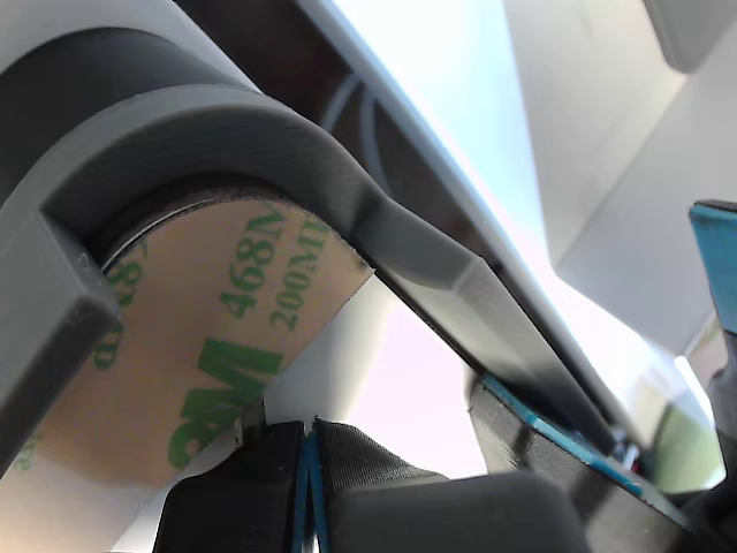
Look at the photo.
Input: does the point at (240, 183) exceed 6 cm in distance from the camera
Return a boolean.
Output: True
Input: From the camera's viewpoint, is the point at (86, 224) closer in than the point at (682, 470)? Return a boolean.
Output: True
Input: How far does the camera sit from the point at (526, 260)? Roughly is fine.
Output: 32 cm
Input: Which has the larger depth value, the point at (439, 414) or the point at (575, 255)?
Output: The point at (575, 255)
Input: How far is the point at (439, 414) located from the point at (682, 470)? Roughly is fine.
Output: 48 cm
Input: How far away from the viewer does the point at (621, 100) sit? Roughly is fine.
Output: 31 cm
